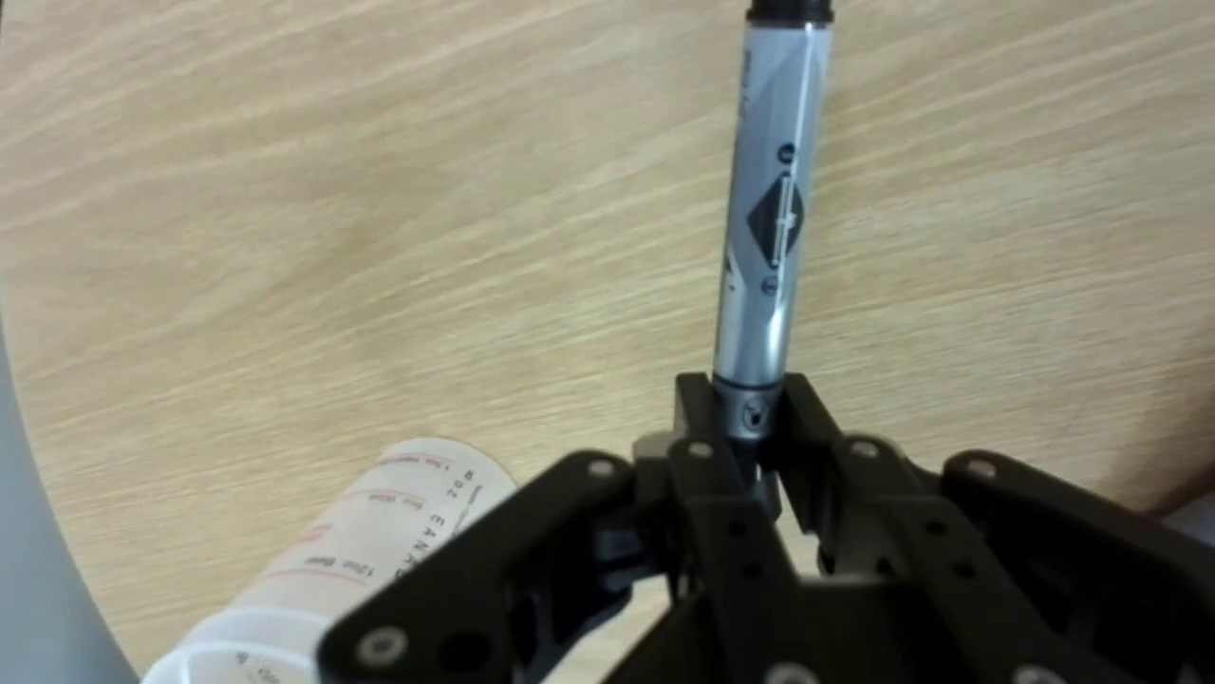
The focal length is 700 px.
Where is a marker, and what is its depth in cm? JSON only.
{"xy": [786, 44], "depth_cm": 12.6}
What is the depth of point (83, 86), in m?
0.24
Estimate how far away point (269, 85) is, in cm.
22.6
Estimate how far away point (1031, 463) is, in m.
0.24
